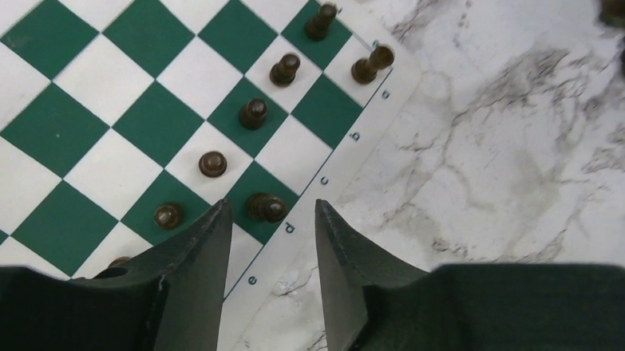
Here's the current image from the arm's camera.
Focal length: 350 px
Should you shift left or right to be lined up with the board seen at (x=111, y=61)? Left.
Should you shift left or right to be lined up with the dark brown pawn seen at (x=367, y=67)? Right.
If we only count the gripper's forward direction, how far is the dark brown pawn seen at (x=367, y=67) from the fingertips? 10cm.
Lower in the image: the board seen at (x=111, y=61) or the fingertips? The fingertips.
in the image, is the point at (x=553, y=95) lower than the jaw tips No.
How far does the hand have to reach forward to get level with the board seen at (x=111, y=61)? 9cm.
